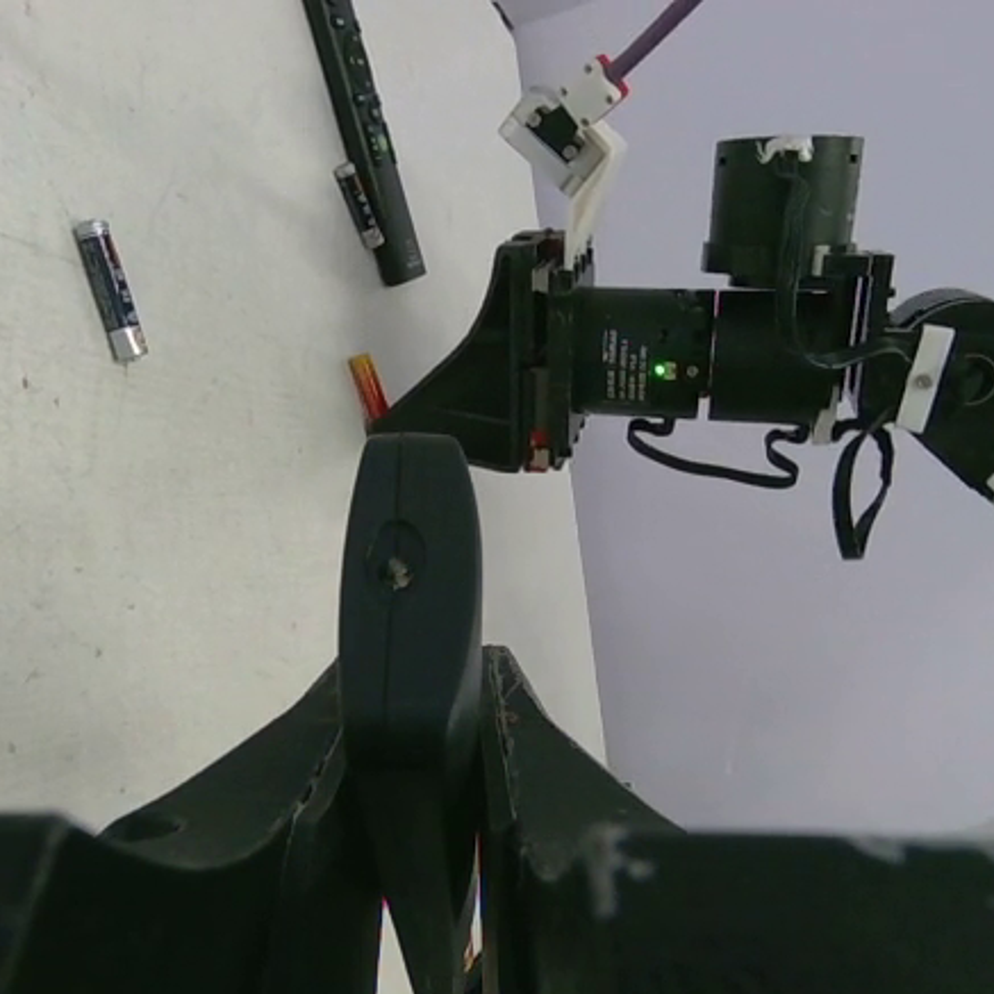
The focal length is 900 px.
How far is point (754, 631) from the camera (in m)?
0.778
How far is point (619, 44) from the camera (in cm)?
82.7
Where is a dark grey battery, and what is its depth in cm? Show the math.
Pixel: (96, 244)
Opposite edges: (88, 222), (133, 358)
Apparent size = √((133 − 88)² + (358 − 222)²) = 143 px
Actual size ≈ 4.2 cm
Distance = focal length × actual size / apparent size = 900 × 4.2 / 143 = 26.4 cm
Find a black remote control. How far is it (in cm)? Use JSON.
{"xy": [369, 180], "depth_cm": 46.2}
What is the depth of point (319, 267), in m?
0.421
